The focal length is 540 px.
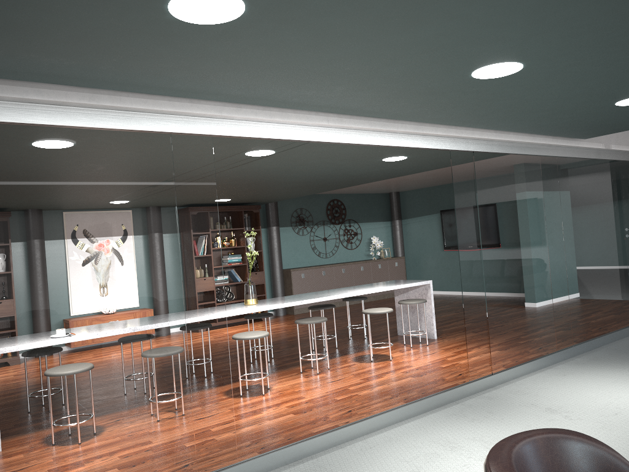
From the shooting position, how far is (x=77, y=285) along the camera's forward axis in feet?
8.23

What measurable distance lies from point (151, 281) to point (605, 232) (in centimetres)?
482

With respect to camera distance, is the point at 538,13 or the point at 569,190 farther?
the point at 569,190

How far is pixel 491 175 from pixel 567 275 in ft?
4.67

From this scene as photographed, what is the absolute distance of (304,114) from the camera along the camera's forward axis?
325cm

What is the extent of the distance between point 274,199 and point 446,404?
5.64 m

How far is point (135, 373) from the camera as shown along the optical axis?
8.67ft

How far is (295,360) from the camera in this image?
19.4 feet

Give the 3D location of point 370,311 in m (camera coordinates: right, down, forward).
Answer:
(0.57, 0.77, 5.56)

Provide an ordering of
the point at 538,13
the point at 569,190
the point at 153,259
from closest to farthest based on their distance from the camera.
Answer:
1. the point at 538,13
2. the point at 153,259
3. the point at 569,190

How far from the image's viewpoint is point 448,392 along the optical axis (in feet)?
13.1

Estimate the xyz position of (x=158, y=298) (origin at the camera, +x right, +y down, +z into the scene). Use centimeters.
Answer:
(-79, 31, 274)

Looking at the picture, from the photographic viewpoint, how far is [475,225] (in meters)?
4.34

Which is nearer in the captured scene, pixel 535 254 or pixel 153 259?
pixel 153 259

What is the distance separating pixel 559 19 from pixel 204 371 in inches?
90.9

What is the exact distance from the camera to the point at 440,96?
315 cm

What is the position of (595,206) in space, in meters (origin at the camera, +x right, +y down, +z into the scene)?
(2.85, -0.30, 5.53)

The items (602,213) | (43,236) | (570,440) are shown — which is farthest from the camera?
(602,213)

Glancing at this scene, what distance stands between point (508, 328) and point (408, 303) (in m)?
1.65

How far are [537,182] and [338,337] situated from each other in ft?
10.8

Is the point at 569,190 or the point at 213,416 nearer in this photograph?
the point at 213,416

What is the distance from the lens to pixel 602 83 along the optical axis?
316 centimetres

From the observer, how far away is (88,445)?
8.19 ft
